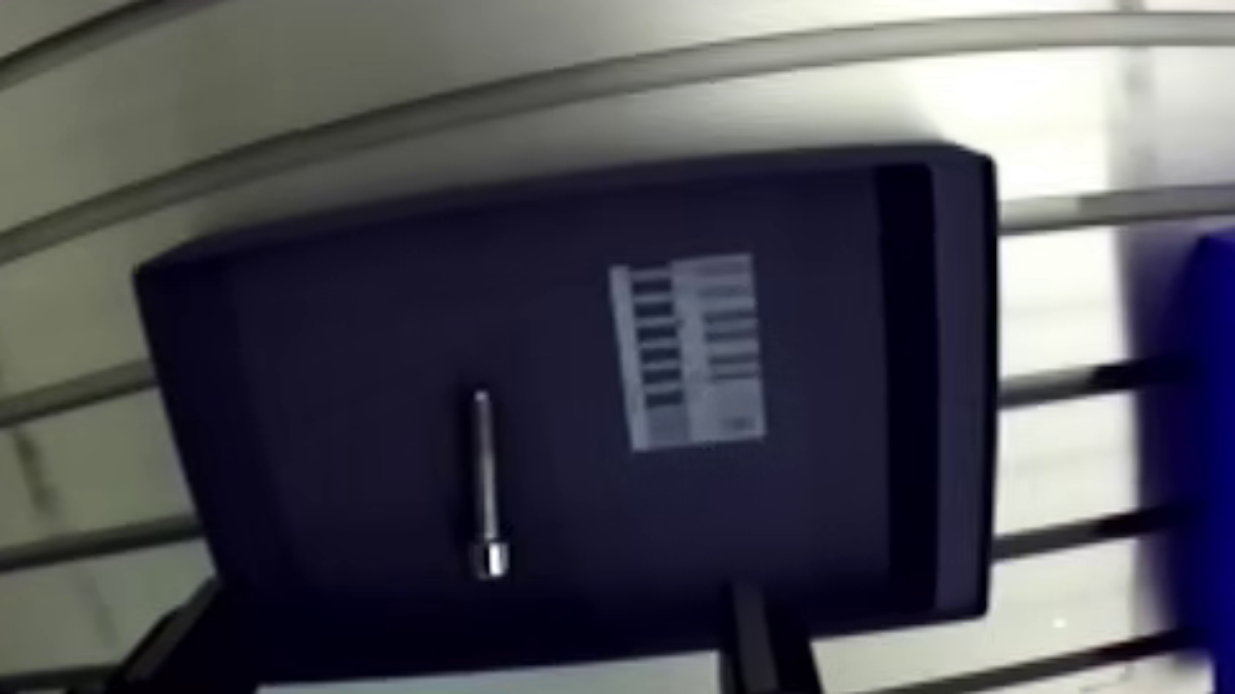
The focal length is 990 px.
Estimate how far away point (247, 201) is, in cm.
23.7
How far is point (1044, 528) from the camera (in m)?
0.29
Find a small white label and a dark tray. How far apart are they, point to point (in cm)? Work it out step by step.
Small white label: at (682, 303), depth ≈ 24.5 cm
Dark tray: at (790, 482), depth ≈ 26.7 cm
Gap in the image plane ≈ 5.4 cm
Depth gap = 26.7 - 24.5 = 2.2 cm
Straight-line distance = √(gap in the image plane² + depth gap²) = √(5.4² + 2.2²) = 5.8 cm
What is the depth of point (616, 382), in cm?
25.4
